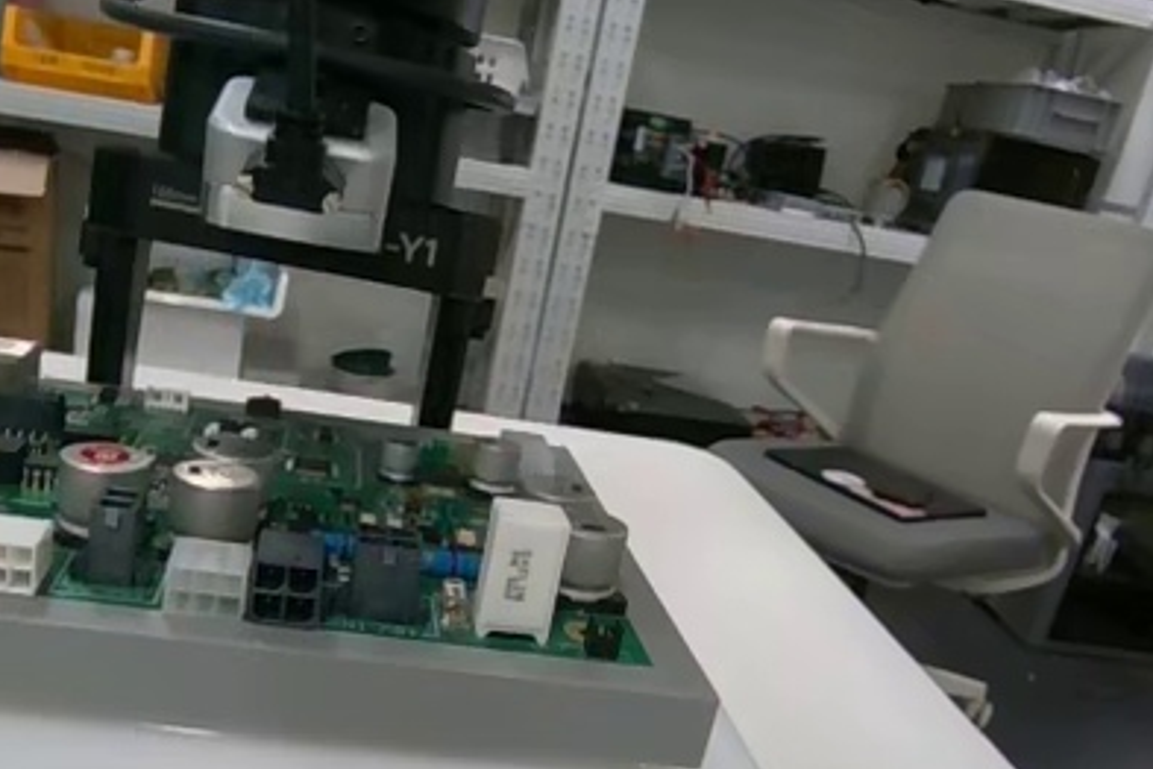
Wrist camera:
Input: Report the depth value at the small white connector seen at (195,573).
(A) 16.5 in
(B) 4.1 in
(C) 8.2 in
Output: C
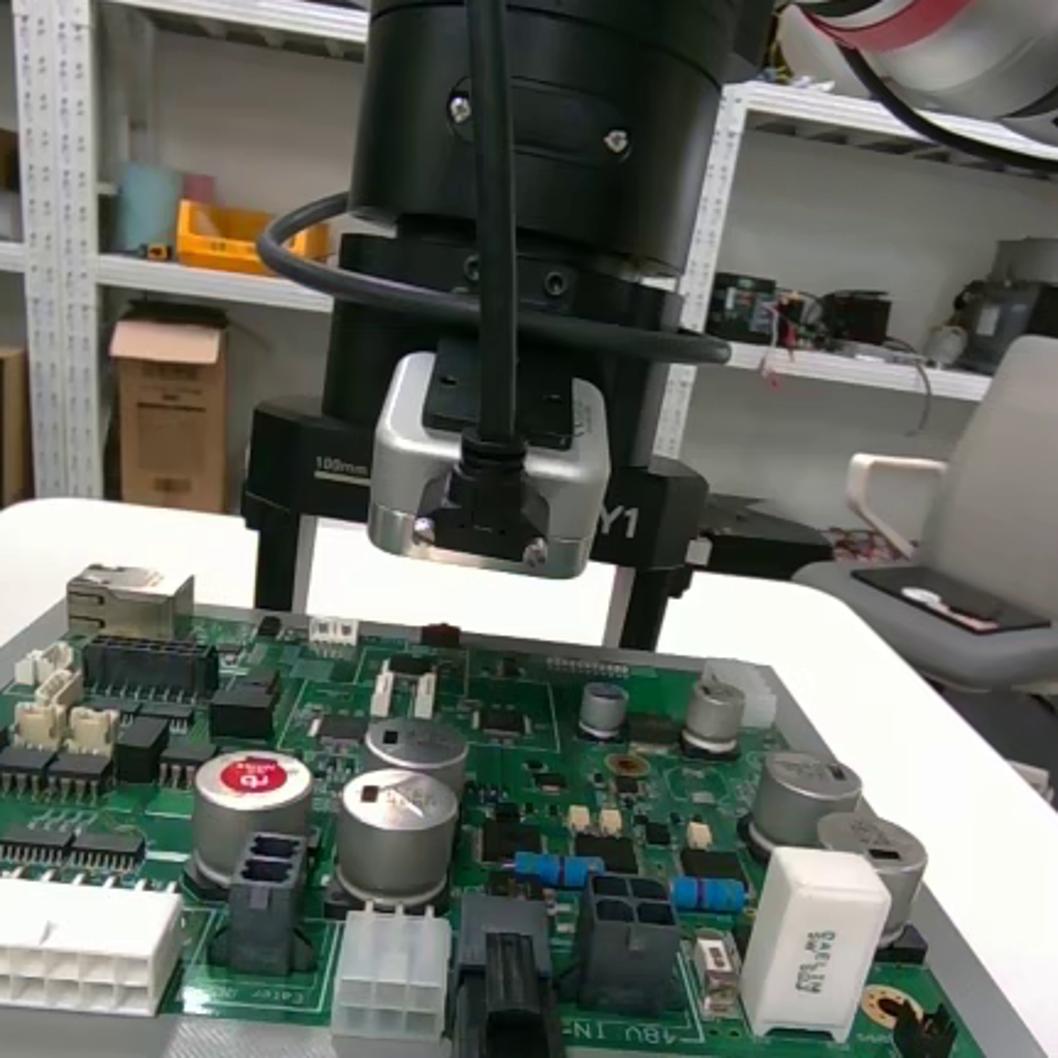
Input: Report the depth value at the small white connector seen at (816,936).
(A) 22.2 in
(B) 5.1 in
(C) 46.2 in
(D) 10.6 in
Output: B
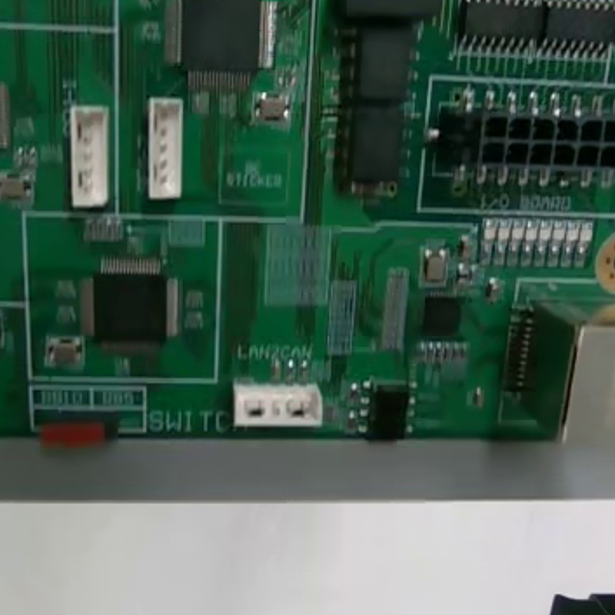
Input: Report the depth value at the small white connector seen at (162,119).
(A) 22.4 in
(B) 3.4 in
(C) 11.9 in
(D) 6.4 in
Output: B
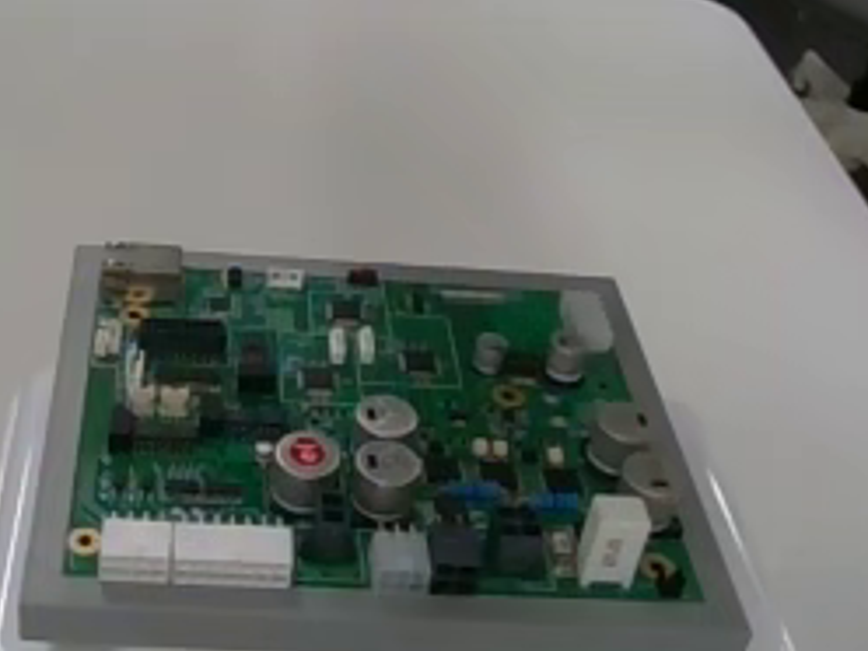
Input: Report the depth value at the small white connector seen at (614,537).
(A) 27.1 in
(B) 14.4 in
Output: B
